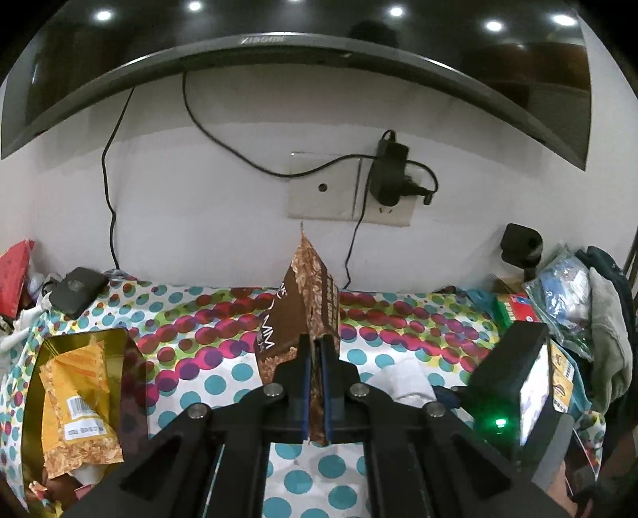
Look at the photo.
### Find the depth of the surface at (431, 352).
Maybe 29.1 cm.

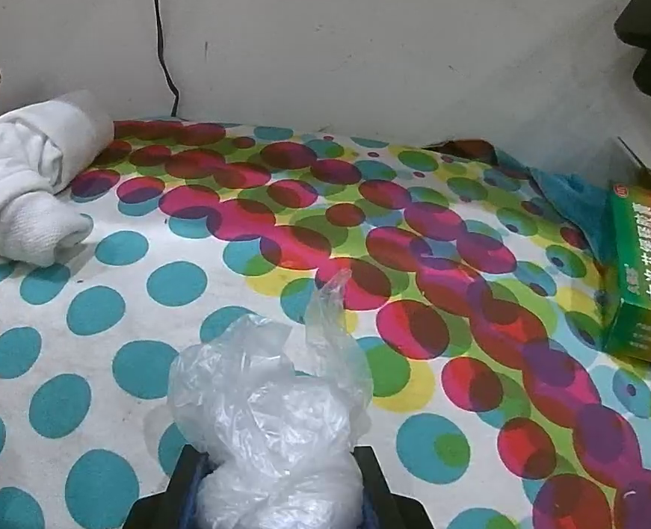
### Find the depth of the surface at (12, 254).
Maybe 16.3 cm.

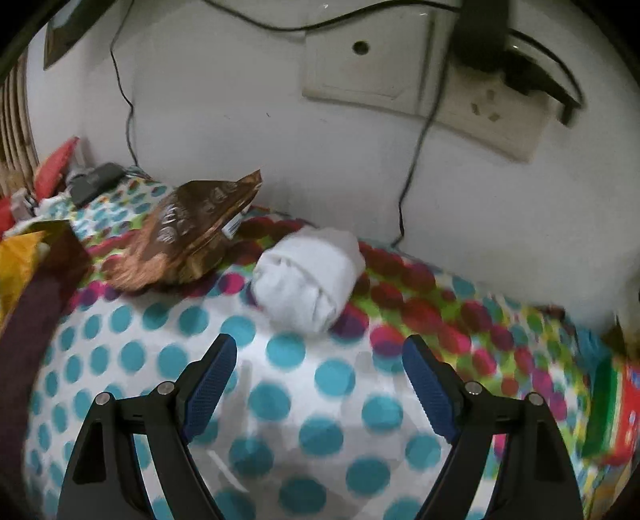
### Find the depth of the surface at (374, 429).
Maybe 11.4 cm.

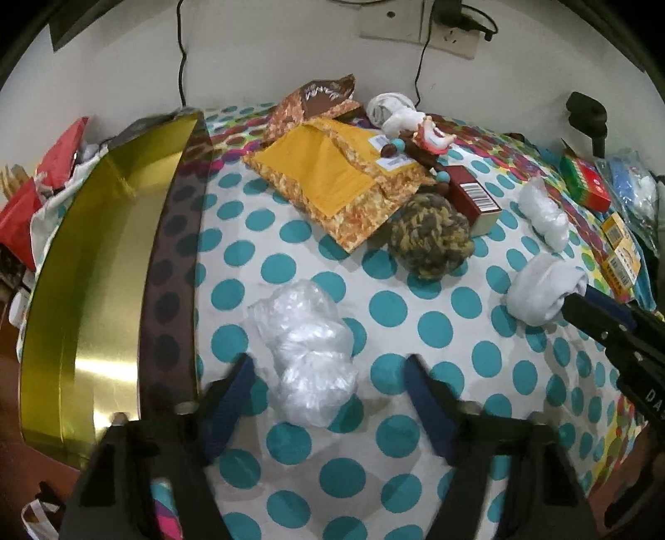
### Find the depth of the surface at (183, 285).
Maybe 14.8 cm.

